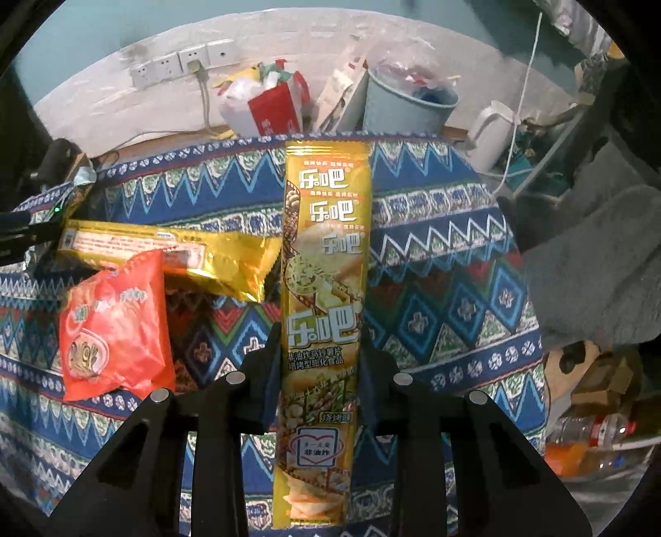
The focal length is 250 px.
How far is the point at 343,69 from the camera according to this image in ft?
1.691

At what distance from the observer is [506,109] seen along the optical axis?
0.526 metres

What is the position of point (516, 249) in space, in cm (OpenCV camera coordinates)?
(15.3, -1.4, 15.5)

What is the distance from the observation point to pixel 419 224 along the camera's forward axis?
0.180m

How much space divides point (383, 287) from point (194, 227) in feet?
0.485

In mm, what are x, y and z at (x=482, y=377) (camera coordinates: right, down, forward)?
(110, 75, 135)

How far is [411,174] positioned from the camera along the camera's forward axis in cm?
19.4

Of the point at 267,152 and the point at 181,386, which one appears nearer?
the point at 181,386

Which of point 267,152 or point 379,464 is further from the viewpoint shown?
point 267,152

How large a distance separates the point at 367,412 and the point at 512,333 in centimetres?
13.6

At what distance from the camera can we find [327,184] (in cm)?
9.9

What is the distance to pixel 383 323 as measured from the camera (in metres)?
0.160

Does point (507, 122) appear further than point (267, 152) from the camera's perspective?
Yes

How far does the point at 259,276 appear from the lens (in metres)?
0.157

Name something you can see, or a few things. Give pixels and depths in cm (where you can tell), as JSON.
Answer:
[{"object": "grey cloth", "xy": [591, 264]}, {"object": "long yellow chip packet", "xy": [324, 289], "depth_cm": 10.2}, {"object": "orange bag", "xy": [116, 326], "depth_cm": 11.0}]

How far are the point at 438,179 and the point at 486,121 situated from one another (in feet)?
2.145

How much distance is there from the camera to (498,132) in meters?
0.567

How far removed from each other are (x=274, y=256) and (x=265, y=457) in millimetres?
134
